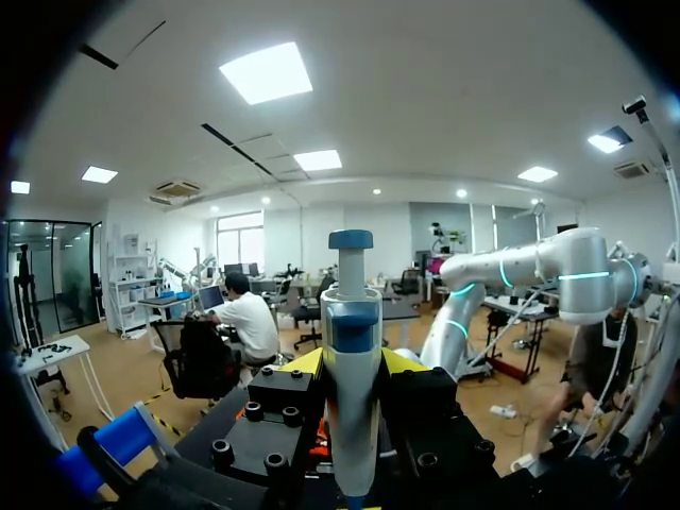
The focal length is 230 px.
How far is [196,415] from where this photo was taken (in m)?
1.211

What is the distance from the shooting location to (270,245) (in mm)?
5360

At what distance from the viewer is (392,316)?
184.6 centimetres

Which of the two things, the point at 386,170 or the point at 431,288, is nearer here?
the point at 386,170

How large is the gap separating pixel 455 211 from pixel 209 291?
5555 millimetres

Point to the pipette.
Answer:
(353,319)

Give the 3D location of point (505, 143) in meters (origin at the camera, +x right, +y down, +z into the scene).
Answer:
(1.959, -1.547, 2.049)

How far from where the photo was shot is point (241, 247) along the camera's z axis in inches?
213.51

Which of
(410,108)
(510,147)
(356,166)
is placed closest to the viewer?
(410,108)

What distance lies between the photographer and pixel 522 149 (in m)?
2.045

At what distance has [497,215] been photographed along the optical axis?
5148 mm

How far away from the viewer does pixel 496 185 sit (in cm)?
345.1

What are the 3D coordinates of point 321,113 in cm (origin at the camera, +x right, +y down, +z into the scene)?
(-28.5, -149.4, 182.9)

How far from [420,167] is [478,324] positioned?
292.4cm

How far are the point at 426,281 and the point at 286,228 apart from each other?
139.16 inches

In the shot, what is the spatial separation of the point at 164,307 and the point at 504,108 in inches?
180.95

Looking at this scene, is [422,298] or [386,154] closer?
[386,154]

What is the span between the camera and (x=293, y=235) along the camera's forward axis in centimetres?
533.5
